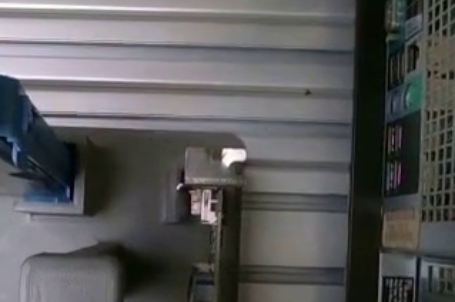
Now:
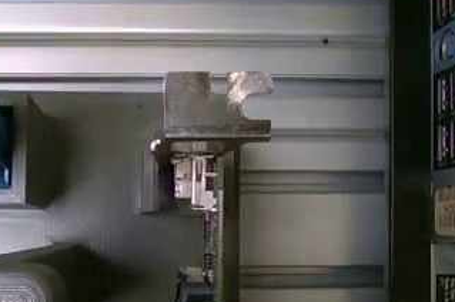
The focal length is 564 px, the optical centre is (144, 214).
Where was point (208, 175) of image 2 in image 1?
[212, 202]
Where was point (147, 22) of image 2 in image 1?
[171, 75]
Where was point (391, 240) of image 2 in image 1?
[351, 247]
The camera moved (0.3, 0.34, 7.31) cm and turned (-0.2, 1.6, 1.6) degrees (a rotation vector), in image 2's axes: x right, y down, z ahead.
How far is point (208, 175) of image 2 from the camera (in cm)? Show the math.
Match in image 1: (212, 202)
Lens distortion: small
Corrected for the turn = (212, 202) rotated by (0.2, -1.6, -1.6) degrees = (196, 198)
Disparity in y = 198 - 175 = 23 px
Pixels from centre = 198 - 214 = -16 px
Depth = (focal length × move down - pixels from centre × move ahead) / disparity = (564 × 0.34 - (-16) × 7.31) / 23 = (191.76 - (-116.96)) / 23 = 308.72 / 23 = 13.4 cm
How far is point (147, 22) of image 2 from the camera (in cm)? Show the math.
Match in image 1: (171, 75)
Lens distortion: small
Corrected for the turn = (171, 75) rotated by (0.2, -1.6, -1.6) degrees = (151, 73)
Disparity in y = 73 - 22 = 51 px
Pixels from centre = 73 - 214 = -141 px
Depth = (focal length × move down - pixels from centre × move ahead) / disparity = (564 × 0.34 - (-141) × 7.31) / 51 = (191.76 - (-1030.71)) / 51 = 1222.47 / 51 = 24.0 cm
